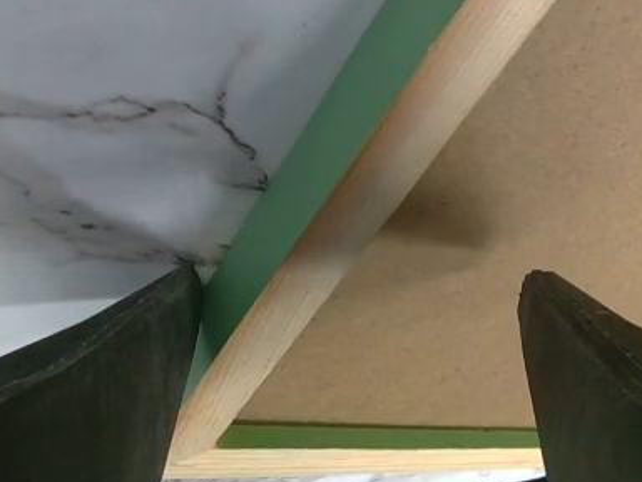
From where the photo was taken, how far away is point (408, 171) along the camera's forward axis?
0.12 m

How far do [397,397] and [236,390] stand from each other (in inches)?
2.47

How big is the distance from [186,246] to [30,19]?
59 mm

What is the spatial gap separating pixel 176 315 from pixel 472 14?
0.08 m

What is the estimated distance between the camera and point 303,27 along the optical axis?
0.12 m

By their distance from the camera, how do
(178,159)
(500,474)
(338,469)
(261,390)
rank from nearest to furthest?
1. (178,159)
2. (261,390)
3. (338,469)
4. (500,474)

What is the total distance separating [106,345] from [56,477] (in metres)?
0.02

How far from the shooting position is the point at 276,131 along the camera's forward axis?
131 millimetres

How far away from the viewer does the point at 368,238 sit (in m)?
0.13

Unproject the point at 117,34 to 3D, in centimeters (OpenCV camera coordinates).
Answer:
(-3.3, -3.4, 10.9)

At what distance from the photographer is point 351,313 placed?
0.550 feet

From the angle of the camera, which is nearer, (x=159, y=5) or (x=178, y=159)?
(x=159, y=5)

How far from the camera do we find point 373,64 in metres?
0.12

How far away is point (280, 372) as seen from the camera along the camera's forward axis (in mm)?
177

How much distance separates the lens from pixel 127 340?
0.364 ft

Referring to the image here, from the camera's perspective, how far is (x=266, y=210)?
140mm

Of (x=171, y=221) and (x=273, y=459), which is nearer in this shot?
(x=171, y=221)

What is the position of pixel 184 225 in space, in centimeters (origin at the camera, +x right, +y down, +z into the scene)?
(-2.9, -0.4, 14.3)

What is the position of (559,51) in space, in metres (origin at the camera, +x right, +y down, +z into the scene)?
(0.047, -0.037, 0.123)

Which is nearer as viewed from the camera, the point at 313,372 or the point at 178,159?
the point at 178,159

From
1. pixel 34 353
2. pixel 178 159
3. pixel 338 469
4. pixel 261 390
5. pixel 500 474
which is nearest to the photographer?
pixel 34 353
